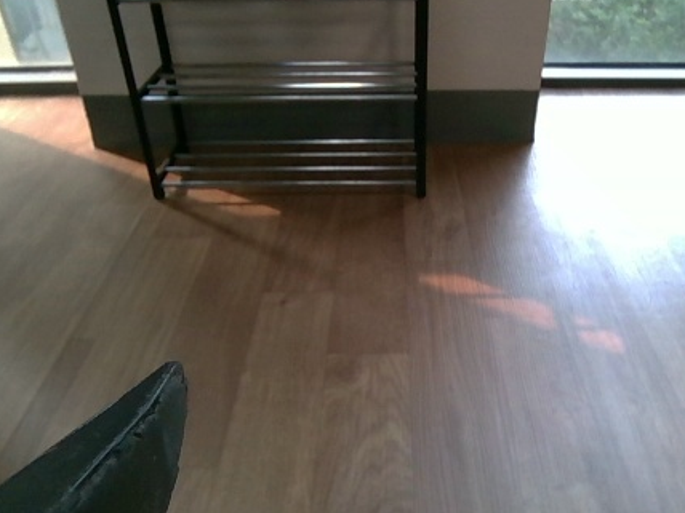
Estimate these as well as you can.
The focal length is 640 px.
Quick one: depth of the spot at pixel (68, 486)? approx. 0.073 metres
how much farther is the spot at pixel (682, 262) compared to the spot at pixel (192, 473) approx. 0.246 metres
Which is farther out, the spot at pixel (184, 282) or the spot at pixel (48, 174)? the spot at pixel (48, 174)
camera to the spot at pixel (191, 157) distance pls approx. 1.294 metres
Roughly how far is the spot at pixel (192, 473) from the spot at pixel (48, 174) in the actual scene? approx. 0.813 metres
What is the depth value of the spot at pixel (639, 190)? approx. 1.130 metres
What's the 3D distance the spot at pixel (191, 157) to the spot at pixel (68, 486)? approx. 1.270 metres
